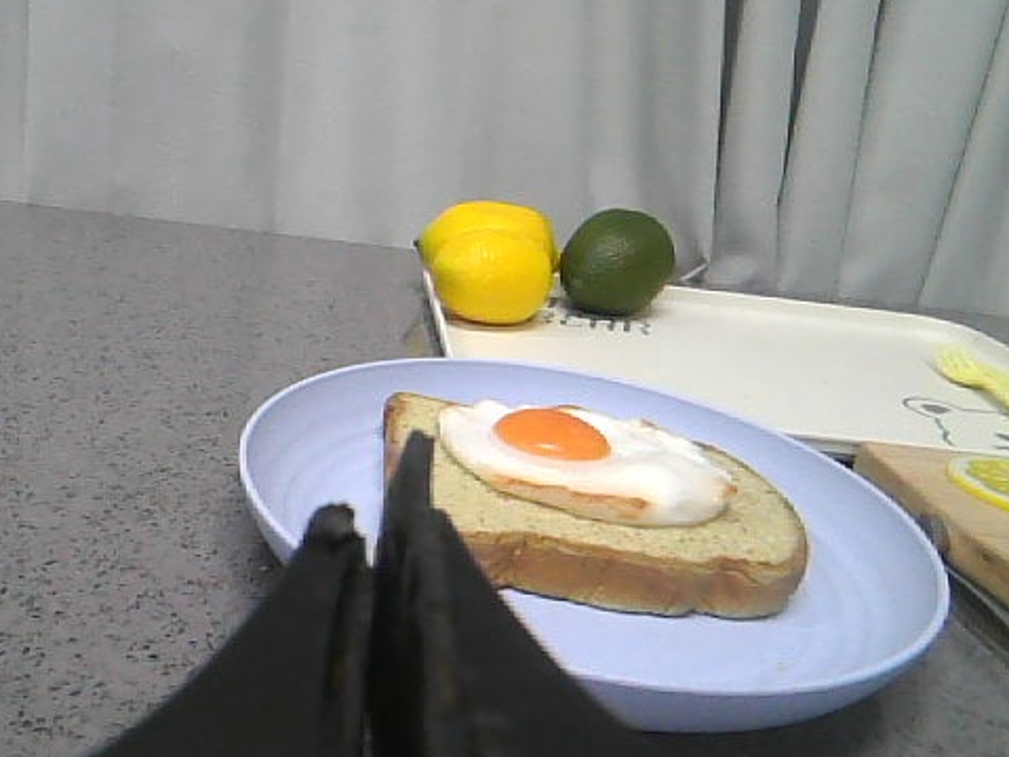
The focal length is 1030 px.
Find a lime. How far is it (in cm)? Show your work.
Position in the image: (616, 264)
Edges: (574, 305), (657, 221)
Size in pixels = √((657 - 574)² + (305 - 221)²) = 118 px
Real size ≈ 7.5 cm
Depth = focal length · real size / size in pixels = 1030 · 7.5 / 118 = 65.5 cm
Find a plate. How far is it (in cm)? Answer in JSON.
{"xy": [864, 614], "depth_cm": 32.2}
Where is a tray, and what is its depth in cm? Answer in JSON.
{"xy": [837, 376], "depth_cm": 60.5}
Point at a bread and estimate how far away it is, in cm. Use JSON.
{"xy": [729, 566], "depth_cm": 31.5}
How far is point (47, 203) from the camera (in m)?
0.769
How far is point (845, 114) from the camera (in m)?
0.785
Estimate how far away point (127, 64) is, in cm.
73.8
